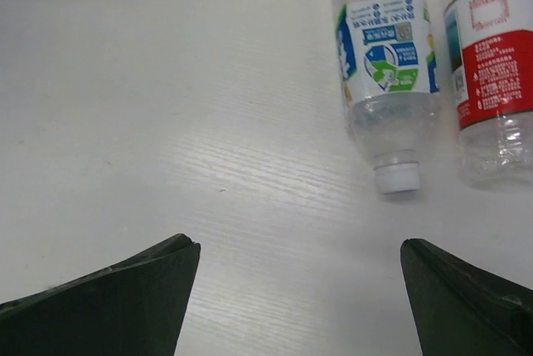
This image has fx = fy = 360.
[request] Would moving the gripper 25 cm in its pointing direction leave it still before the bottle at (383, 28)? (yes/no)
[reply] No
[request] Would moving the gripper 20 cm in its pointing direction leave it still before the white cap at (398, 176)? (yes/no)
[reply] No
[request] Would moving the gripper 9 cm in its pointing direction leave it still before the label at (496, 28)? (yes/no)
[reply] Yes
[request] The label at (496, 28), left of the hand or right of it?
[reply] Right
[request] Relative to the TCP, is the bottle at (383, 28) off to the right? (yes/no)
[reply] Yes
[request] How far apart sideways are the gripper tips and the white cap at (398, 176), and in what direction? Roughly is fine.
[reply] 0.07 m to the right
